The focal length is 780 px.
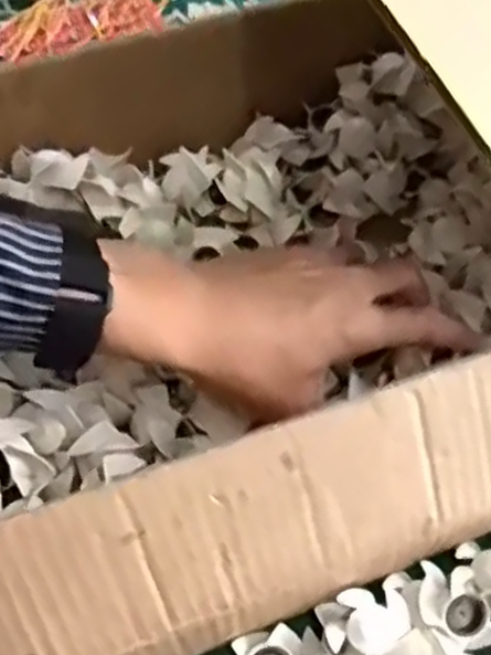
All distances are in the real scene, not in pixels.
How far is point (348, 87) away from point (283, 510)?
1.076 ft

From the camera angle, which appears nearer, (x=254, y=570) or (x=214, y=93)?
(x=254, y=570)

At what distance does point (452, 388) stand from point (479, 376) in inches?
0.54

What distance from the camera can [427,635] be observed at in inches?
14.28

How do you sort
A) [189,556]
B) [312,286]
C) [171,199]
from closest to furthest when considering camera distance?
[189,556], [312,286], [171,199]

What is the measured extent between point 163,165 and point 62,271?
21.8cm

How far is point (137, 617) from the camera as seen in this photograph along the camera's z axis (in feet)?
1.102

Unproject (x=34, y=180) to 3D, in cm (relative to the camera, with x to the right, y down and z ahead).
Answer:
(-12.4, -8.4, 50.0)

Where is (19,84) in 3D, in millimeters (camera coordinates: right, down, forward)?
(-131, -138, 502)

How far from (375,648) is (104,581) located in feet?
0.448

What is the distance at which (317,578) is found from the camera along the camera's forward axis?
13.98 inches

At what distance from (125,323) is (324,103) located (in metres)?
0.291

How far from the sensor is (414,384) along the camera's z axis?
13.67 inches

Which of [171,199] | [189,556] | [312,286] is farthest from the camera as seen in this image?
[171,199]

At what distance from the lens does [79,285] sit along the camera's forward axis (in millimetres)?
347

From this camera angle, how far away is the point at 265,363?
38.8 cm

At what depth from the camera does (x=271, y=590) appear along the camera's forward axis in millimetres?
349

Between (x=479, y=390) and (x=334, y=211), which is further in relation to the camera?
(x=334, y=211)

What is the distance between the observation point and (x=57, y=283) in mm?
343

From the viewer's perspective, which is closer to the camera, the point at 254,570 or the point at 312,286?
the point at 254,570

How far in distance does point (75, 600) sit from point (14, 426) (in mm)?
114

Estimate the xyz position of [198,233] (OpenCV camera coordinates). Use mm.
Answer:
(-29, -56, 513)

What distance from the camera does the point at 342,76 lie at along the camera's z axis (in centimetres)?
56.7
